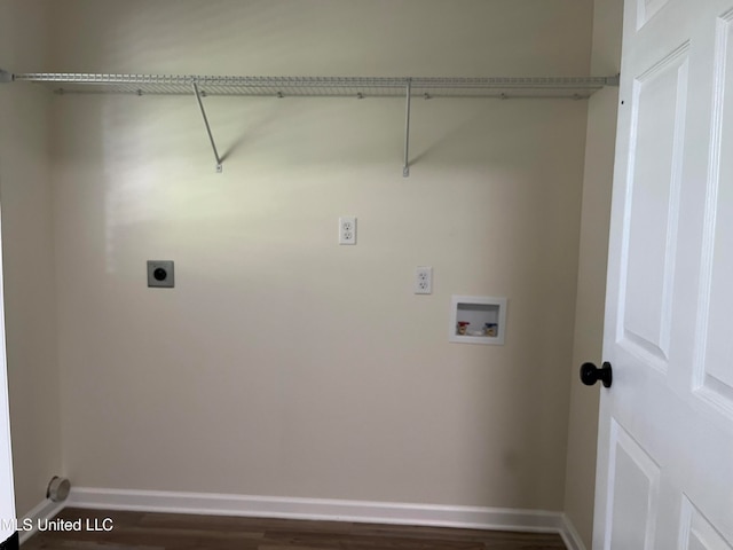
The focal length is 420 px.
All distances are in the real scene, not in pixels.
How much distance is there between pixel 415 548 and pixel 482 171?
5.27 ft

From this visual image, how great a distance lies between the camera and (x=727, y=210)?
65 centimetres

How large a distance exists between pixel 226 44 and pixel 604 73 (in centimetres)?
152

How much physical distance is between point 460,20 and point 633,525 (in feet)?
5.89

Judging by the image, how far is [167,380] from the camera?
1898mm

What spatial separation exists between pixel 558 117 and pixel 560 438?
1374 mm

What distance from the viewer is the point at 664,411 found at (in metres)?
0.79

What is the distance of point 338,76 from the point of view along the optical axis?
5.79 ft

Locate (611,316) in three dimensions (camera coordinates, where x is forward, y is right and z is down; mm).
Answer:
(1043, 613, 105)

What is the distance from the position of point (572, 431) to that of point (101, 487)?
2.16 metres

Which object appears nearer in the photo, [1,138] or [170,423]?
[1,138]

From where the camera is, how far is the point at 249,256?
1.83 meters

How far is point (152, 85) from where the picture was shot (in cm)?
171

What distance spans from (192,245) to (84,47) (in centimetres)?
96

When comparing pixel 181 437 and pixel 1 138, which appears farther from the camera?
pixel 181 437

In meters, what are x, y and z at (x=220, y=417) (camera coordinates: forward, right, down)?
(1.90, -0.67, 0.65)

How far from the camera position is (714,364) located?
26.6 inches

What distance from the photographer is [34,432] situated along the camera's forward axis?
180 cm

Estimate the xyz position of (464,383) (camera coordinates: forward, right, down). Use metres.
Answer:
(1.83, 0.43, 0.48)

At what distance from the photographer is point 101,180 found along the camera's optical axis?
1.83 meters
